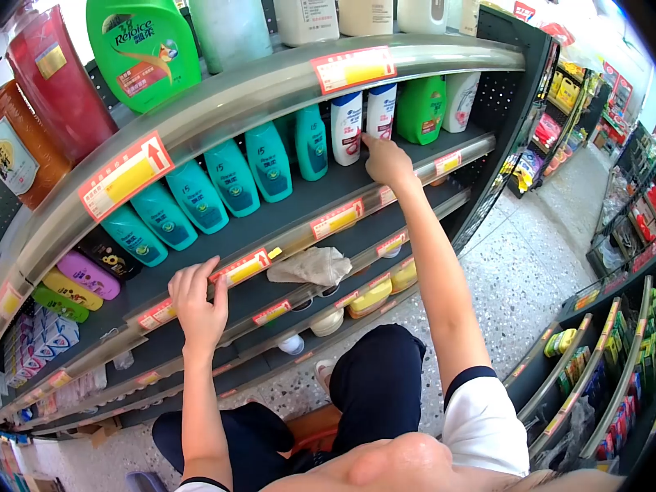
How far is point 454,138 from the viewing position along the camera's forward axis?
52.2cm

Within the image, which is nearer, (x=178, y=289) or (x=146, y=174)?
(x=146, y=174)

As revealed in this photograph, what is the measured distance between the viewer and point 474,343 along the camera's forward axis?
10.24 inches

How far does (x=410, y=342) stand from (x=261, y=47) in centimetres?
51.4

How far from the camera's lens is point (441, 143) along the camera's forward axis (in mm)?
496

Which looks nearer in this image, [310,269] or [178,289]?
[178,289]

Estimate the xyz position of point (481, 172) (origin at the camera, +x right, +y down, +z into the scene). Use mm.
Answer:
(470, -224, 644)

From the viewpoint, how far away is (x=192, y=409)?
0.281 metres

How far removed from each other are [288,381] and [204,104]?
4.211 ft

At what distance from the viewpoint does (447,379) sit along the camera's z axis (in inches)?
10.44

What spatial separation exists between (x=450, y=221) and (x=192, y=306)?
2.699ft

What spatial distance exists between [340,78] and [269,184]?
21.5 cm

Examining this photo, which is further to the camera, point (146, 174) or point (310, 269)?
point (310, 269)

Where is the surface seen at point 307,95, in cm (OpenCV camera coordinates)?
(-1.7, -13.7, 19.9)

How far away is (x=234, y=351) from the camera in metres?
0.776

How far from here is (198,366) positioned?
0.295 metres

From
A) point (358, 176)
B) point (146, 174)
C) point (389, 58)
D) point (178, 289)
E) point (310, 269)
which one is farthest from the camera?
point (310, 269)

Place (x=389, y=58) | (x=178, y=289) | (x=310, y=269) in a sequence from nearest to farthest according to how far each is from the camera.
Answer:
(x=389, y=58) → (x=178, y=289) → (x=310, y=269)

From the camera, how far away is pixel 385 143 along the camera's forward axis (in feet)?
1.239

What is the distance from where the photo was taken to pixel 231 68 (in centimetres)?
21.7

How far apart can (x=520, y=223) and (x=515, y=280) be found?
0.537 metres

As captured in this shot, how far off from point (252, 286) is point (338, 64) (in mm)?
528

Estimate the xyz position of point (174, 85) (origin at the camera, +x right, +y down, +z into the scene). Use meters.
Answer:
(-0.159, -0.171, 0.189)
